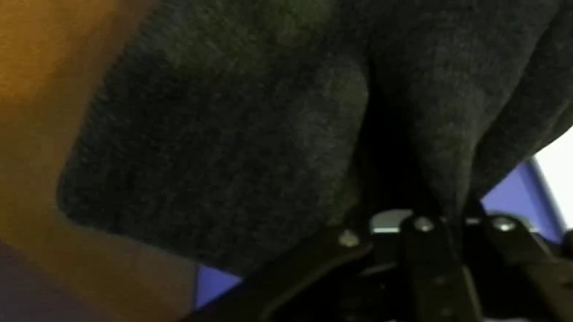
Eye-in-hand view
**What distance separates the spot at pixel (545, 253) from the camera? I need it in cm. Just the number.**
11.3

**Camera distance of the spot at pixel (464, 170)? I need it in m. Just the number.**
0.133

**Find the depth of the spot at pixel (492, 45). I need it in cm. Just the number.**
13.5

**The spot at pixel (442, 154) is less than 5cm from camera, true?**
Nope.

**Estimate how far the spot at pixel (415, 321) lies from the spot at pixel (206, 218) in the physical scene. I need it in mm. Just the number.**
75

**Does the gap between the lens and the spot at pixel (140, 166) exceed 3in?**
Yep.

